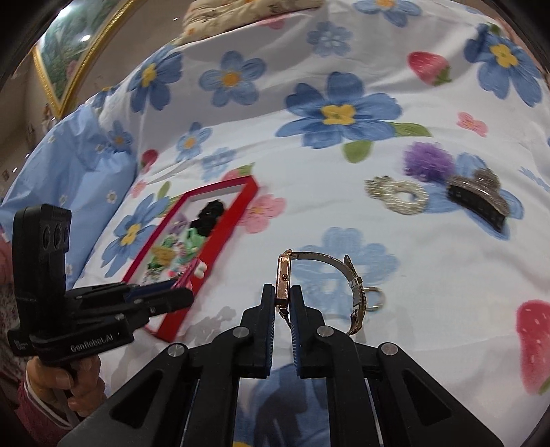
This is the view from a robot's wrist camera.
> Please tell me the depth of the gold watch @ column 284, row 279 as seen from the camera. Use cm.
12.3 cm
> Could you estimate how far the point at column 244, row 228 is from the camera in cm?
30.7 cm
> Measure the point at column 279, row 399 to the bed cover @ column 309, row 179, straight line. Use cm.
28.7 cm
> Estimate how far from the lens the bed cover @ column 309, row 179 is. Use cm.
31.5 cm
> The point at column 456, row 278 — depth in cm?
14.4 cm
